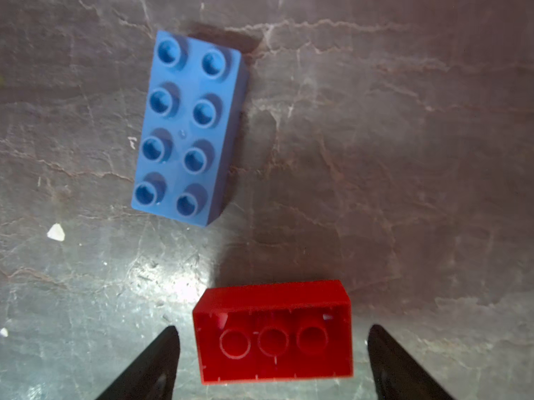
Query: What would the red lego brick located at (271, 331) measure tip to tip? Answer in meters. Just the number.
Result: 0.064
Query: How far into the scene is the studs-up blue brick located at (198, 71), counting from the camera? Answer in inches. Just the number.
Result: 3.4
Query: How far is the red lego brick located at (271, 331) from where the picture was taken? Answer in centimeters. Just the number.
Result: 10.2
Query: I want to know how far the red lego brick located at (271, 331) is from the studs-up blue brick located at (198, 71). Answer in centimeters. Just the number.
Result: 10.1
